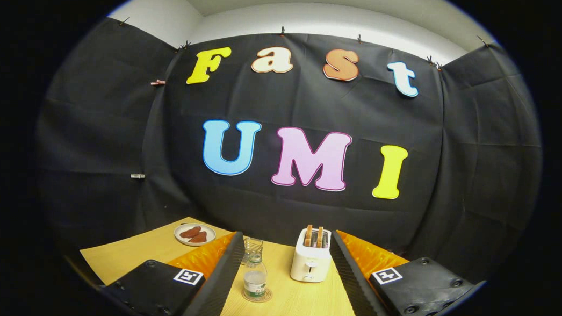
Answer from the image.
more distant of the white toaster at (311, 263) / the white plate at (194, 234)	the white plate
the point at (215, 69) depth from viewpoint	91.6 cm
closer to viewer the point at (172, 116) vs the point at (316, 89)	the point at (316, 89)
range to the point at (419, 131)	69.6 cm
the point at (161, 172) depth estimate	95.1 cm
